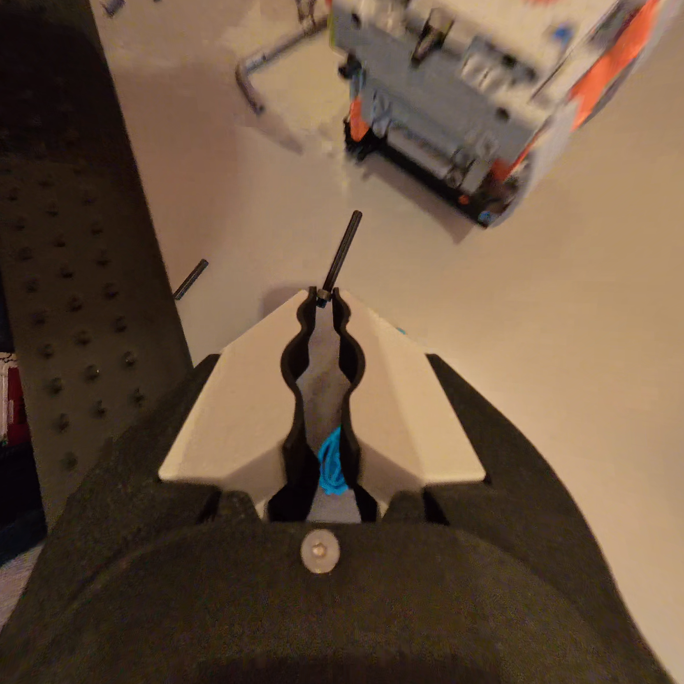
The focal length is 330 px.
1. Is the gap between the camera and pixel 11,428 smaller than 44 centimetres? Answer yes or no.
Yes.
2. If I'm looking through this camera, how far away is pixel 553,356, in cm?
19.3 centimetres.
3. How far does pixel 553,356 sit from pixel 96,664, in cm?
21.4 centimetres.
4. How long would a straight line from pixel 386,501 to pixel 397,335 be, in cm?
4.7 centimetres.
5. Quick one: pixel 448,429 nearer the lens than pixel 397,335? Answer yes or no.
Yes.
6. Pixel 96,664 and pixel 386,501: which one is nearer to the camera?
Pixel 96,664.
7. What's the depth to pixel 462,358, in cm?
19.6 centimetres.
